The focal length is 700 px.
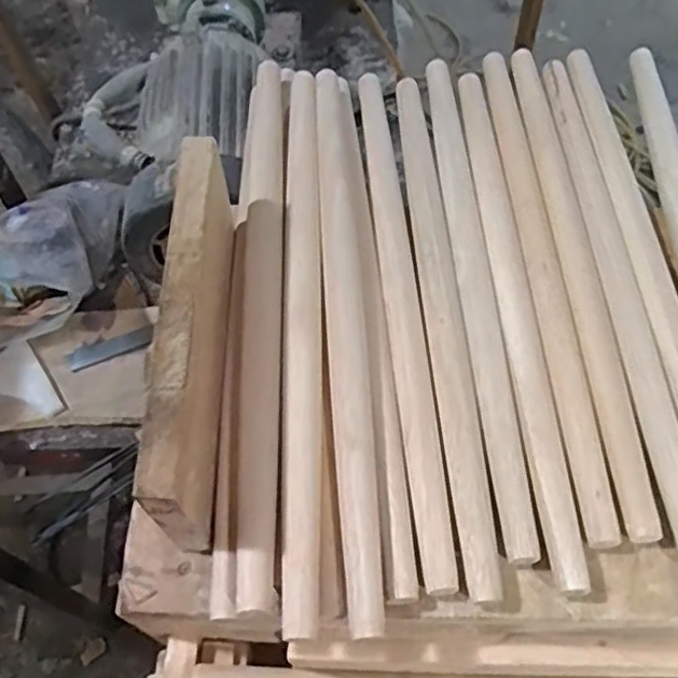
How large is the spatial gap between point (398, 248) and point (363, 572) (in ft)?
0.744

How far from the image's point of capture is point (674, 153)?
53.1 cm

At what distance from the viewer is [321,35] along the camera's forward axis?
1.105 metres

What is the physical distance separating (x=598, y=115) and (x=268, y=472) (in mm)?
401

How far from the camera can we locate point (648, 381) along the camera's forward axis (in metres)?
0.445

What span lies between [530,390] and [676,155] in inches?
9.23

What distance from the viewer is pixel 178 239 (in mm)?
393

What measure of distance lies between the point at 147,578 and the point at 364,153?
1.108ft

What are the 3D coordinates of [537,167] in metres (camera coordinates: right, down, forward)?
(0.152, -0.131, 0.539)

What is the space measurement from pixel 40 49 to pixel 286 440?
2.139m

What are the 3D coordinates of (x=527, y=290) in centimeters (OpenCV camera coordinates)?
(12.9, -3.3, 47.8)

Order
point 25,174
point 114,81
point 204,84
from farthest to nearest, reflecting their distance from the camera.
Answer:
1. point 25,174
2. point 114,81
3. point 204,84

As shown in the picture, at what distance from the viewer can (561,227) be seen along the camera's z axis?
1.663 feet

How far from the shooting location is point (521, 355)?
1.483ft

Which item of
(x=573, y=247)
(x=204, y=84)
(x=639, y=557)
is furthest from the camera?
(x=204, y=84)

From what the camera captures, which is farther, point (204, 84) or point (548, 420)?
point (204, 84)

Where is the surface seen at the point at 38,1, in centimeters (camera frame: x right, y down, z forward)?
(-97.2, -108.9, 230.9)

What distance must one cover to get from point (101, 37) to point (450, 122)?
772mm

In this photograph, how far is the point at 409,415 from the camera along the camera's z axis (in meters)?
0.424

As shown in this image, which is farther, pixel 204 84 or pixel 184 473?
pixel 204 84

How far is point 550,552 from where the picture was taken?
393 millimetres

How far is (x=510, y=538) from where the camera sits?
394 mm

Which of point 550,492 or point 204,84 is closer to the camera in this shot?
point 550,492
